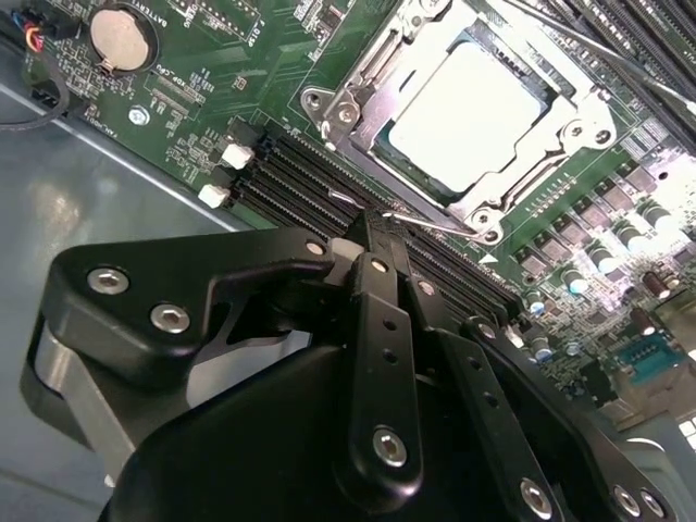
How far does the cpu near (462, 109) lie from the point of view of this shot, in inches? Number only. 5.9
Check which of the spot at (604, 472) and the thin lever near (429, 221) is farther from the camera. thin lever near (429, 221)
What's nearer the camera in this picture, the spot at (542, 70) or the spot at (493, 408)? spot at (493, 408)
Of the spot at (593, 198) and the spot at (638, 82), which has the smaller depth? spot at (638, 82)
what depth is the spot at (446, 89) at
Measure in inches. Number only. 5.8
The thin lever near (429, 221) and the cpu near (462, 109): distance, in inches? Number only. 1.9
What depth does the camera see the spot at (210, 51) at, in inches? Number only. 6.0
